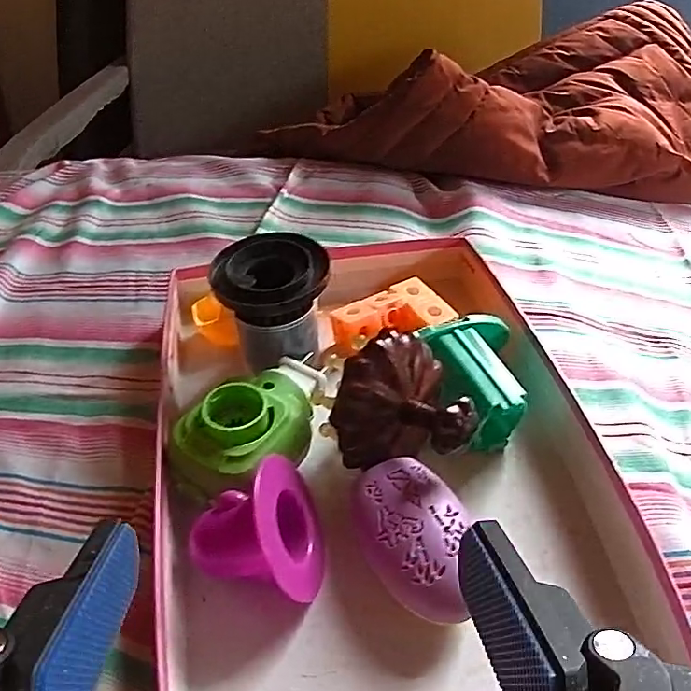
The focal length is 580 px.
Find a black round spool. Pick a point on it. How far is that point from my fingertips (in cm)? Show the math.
Where the fingertips would meet: pixel (295, 523), depth ≈ 13.1 cm
Black round spool: pixel (266, 280), depth ≈ 27.0 cm
Ahead = object depth − fingertip depth = 27.0 − 13.1 = 13.9 cm
Right of the fingertips ≈ -1.4 cm
Down from the fingertips ≈ -7.9 cm
Total distance = √(ahead² + right² + down²) = √(13.9² + (-1.4)² + (-7.9)²) = 16.0 cm
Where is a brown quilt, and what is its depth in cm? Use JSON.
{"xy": [619, 107], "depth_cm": 45.8}
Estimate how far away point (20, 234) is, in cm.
44.1
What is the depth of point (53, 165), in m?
0.550
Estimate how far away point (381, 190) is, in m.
0.459
